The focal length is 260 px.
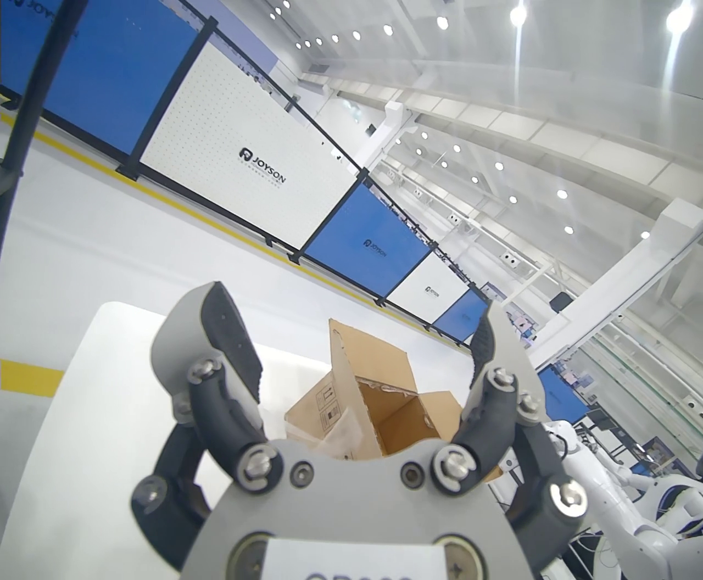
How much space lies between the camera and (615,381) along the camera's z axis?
20.418 feet

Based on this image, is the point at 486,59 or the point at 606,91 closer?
the point at 606,91

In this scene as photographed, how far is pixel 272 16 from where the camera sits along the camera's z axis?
28.195ft

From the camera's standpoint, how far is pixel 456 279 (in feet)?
13.03

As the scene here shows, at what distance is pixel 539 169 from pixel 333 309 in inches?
303.89

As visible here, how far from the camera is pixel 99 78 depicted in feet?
4.63

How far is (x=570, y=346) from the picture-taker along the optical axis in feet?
18.89

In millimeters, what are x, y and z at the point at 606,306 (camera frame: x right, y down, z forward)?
(5436, 365, 5486)

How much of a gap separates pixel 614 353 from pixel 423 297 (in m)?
6.49

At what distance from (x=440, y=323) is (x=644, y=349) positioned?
6.20 meters

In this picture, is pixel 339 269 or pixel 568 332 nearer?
pixel 339 269

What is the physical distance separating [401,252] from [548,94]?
265.25 inches

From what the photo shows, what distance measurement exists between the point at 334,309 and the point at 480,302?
10.216 feet

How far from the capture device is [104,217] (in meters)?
1.34

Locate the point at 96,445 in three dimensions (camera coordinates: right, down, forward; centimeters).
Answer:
(-33.0, 19.6, 30.3)

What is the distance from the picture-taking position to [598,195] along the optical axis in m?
6.36

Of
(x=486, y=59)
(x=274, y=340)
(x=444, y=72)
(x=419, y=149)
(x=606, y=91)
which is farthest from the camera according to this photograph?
(x=419, y=149)

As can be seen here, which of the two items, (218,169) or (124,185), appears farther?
(218,169)

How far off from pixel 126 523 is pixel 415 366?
2.92 metres

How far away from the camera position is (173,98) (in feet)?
5.38

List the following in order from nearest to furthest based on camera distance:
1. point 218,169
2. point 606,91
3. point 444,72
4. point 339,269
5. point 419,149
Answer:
point 218,169 < point 339,269 < point 606,91 < point 444,72 < point 419,149

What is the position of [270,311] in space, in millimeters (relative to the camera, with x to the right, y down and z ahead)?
(-613, 153, 1825)

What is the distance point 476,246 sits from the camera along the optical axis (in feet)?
26.29
